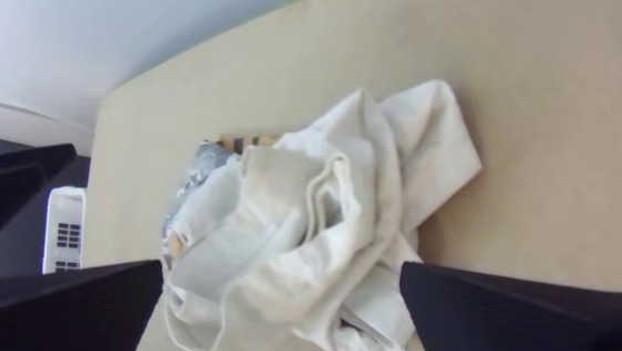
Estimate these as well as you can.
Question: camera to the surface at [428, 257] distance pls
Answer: about 27.7 cm

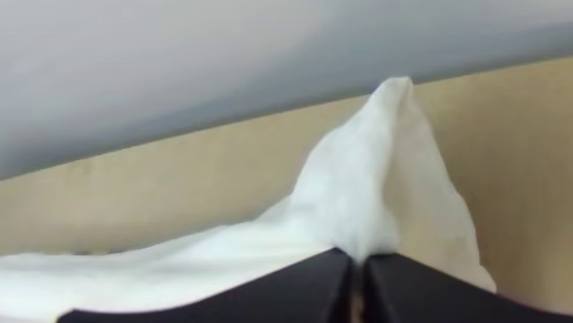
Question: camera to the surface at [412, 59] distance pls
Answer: about 34.2 cm

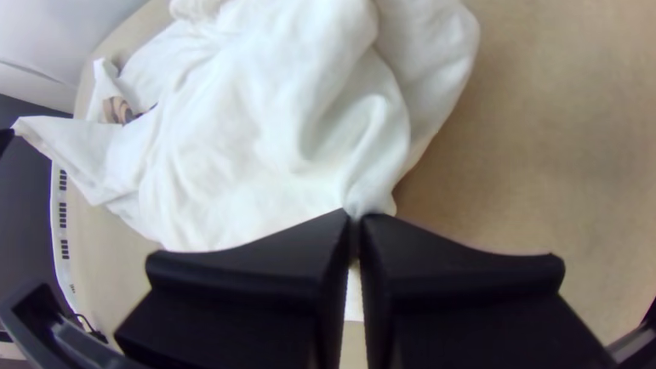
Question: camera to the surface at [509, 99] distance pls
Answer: about 13.3 cm

